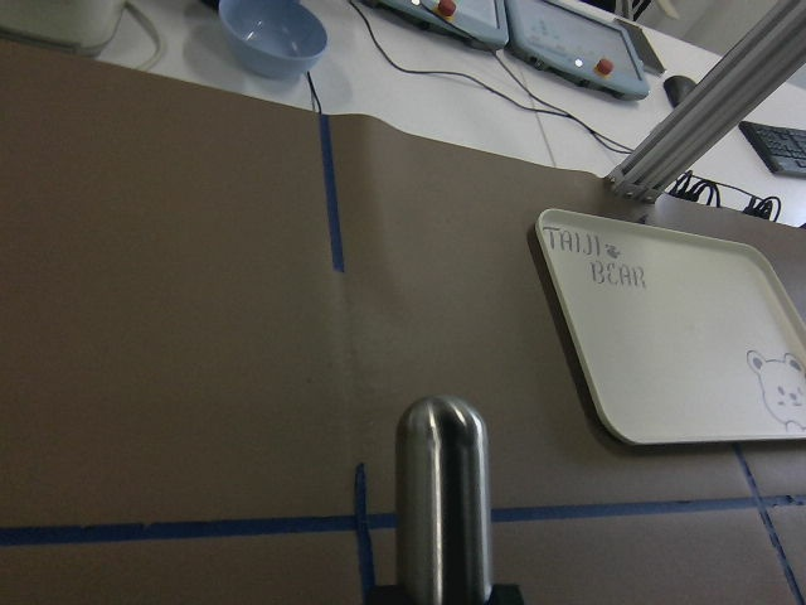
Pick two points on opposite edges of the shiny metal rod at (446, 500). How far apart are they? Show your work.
Actual size ≈ 2.1 cm
Endpoints: (397, 500), (488, 500)
Apparent size = 488 - 397 = 91 px
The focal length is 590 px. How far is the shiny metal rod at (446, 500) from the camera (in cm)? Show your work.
Distance = focal length · actual size / apparent size = 590 · 2.1 / 91 = 13.6 cm
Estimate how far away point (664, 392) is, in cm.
57.5
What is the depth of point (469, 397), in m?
0.478
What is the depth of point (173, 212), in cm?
45.4
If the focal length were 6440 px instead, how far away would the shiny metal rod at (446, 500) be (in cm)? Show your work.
Distance = focal length · actual size / apparent size = 6440 · 2.1 / 91 = 148.6 cm
